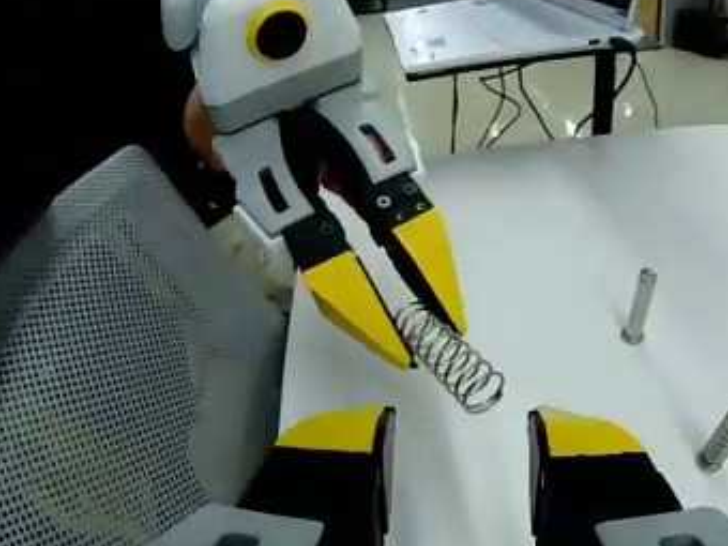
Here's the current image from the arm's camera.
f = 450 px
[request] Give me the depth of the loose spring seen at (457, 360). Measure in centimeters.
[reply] Roughly 14.6 cm.
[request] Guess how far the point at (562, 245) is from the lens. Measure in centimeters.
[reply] Roughly 36.0 cm.
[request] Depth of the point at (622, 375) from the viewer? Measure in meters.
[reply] Roughly 0.249 m.
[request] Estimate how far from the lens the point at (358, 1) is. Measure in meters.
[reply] Roughly 5.471 m.
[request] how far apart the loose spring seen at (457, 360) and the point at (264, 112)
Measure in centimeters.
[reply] Roughly 13.6 cm.
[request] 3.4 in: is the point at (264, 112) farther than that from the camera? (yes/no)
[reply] Yes.
